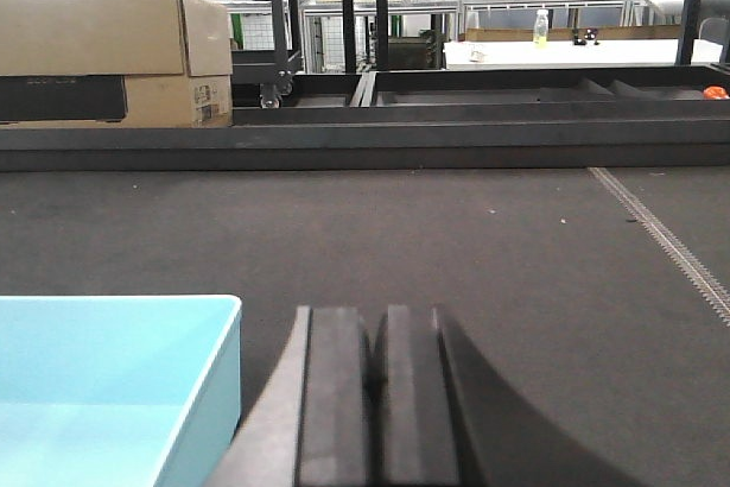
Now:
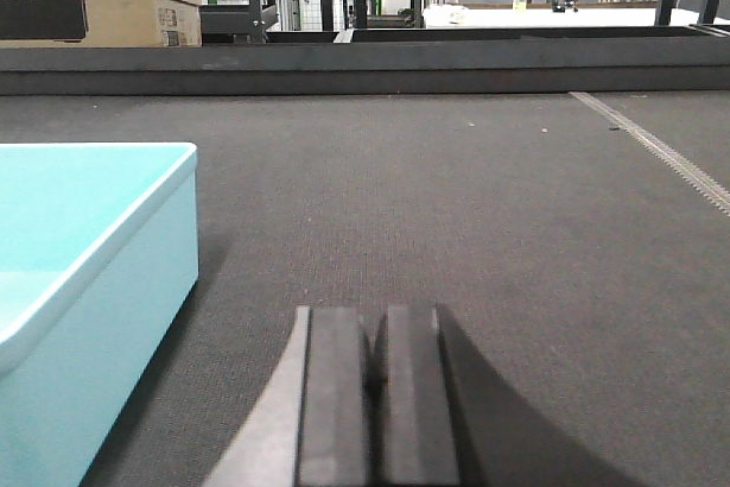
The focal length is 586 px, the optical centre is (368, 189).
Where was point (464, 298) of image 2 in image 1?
hidden
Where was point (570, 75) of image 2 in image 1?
[588, 152]
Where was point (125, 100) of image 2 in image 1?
[162, 177]
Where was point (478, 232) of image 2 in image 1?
[499, 358]
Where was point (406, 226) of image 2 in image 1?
hidden
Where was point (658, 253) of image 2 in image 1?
[669, 389]
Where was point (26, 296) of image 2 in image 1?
[89, 434]
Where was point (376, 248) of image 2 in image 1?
hidden
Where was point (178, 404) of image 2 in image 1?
out of view
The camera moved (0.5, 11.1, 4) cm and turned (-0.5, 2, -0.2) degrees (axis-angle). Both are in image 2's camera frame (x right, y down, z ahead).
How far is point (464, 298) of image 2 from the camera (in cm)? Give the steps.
Match in image 1: hidden, so can't triangulate
Depth by eye ≈ 40.5 cm
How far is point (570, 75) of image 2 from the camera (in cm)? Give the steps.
Match in image 1: (588, 152)
Lens distortion: small
With the camera's turn undone = (588, 152) rotated by (0.5, -2, 0.2) degrees = (565, 148)
Parallax in y = 148 − 75 = 73 px
Pixels from centre = 148 − 189 = -41 px
Depth = (focal length × move down − pixels from centre × move ahead) / parallax = (586 × 11.1 − (-41) × 4) / 73 = (6504.6 − (-164)) / 73 = 6668.6 / 73 = 91.4 cm
